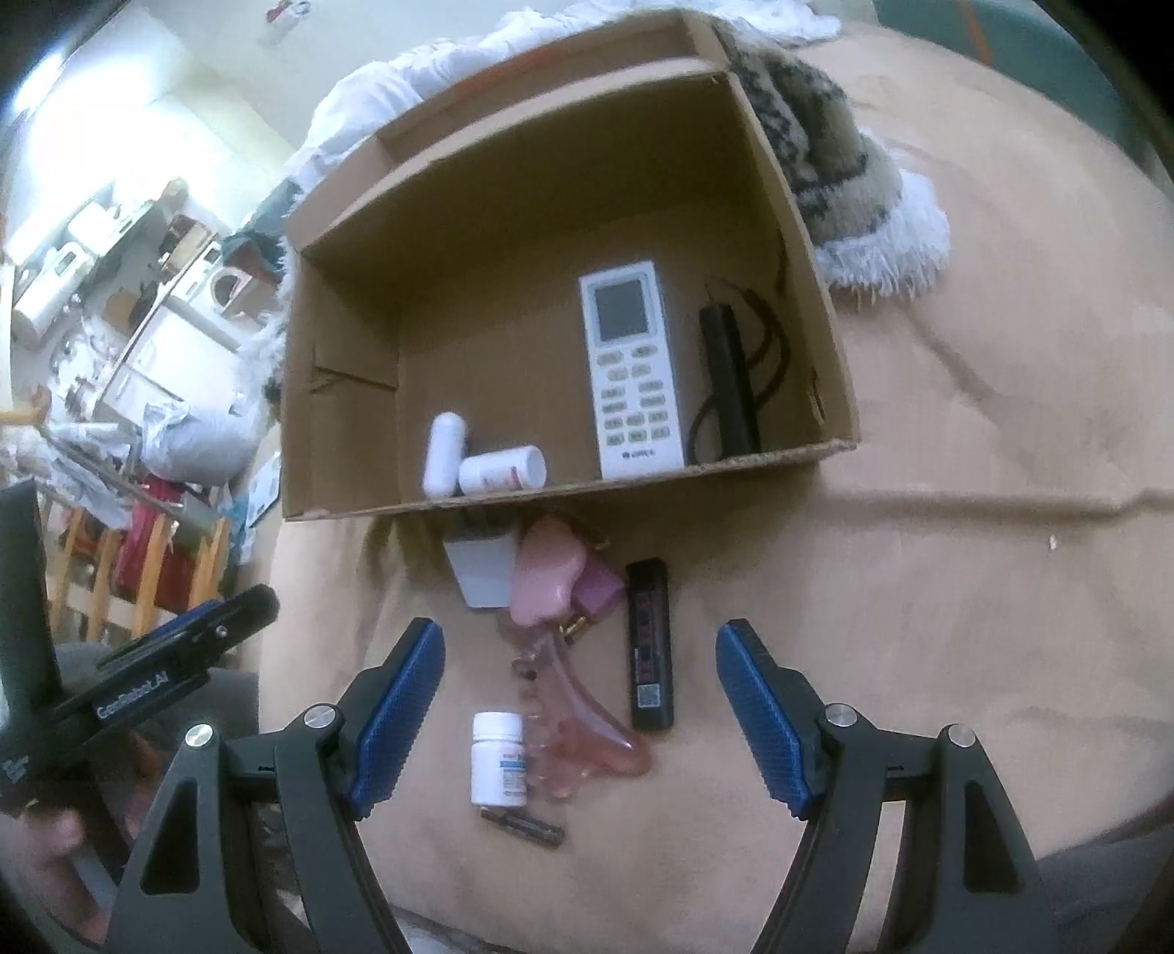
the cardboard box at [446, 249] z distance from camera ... 0.26m
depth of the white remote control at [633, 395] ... 0.23m
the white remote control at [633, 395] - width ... 0.04m
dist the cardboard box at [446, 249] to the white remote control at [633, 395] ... 0.17m
